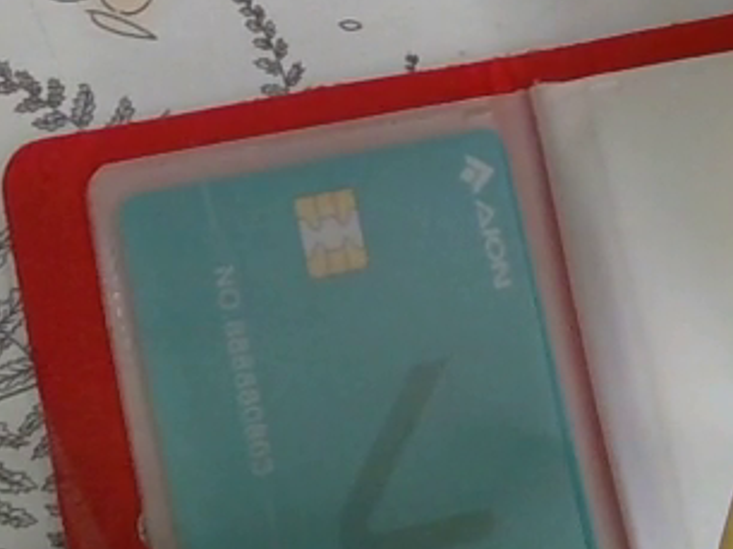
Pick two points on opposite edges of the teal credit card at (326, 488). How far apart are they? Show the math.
True size ≈ 5.4 cm
Endpoints: (171, 519), (571, 442)
Size in pixels = √((571 − 171)² + (519 − 442)²) = 407 px
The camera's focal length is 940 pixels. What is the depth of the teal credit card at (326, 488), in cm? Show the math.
Distance from the camera = focal length × true size ÷ size in pixels = 940 × 5.4 ÷ 407 = 12.5 cm
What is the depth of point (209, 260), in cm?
12.4
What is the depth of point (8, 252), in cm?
13.2
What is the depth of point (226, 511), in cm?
12.1
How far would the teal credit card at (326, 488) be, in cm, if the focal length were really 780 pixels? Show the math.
Distance from the camera = focal length × true size ÷ size in pixels = 780 × 5.4 ÷ 407 = 10.3 cm
